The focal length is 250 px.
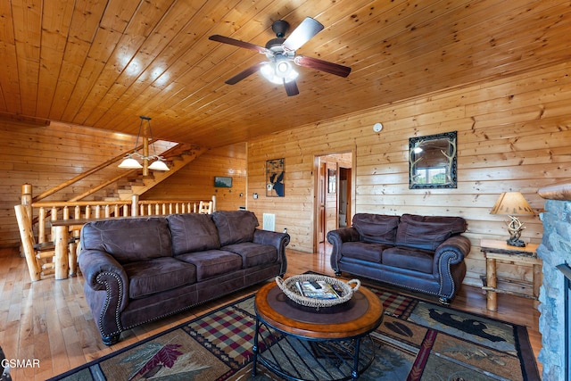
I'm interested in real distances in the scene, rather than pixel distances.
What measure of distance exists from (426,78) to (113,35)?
341 centimetres

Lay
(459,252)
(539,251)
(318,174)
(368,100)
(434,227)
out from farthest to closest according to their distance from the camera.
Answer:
(318,174), (368,100), (434,227), (459,252), (539,251)

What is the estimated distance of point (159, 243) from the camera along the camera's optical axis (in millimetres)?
2715

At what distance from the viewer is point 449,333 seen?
211 cm

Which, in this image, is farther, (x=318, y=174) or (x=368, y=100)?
(x=318, y=174)

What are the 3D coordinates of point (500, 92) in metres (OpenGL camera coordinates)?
(2.66, 1.21, -3.04)

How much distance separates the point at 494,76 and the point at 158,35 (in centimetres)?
375

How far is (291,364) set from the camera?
66.6 inches

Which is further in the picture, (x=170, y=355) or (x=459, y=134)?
(x=459, y=134)

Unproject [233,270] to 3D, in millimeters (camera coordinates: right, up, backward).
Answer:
(-584, -898, -2756)

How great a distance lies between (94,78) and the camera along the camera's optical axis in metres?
3.10

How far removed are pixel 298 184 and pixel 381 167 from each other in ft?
6.02

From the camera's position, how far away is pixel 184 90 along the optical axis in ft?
11.3

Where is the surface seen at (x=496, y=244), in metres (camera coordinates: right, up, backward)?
(2.35, -0.60, -2.74)

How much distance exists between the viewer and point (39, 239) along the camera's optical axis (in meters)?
4.08

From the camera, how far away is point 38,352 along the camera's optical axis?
181 cm

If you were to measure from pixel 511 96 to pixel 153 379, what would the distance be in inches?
177

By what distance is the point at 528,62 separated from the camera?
265 cm

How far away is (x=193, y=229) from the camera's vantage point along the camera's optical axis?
3018mm

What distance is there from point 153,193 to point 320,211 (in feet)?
17.0

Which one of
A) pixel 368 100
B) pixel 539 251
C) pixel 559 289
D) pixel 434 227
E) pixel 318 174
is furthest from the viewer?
pixel 318 174

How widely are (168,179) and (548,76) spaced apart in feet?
27.3

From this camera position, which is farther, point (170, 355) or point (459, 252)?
point (459, 252)
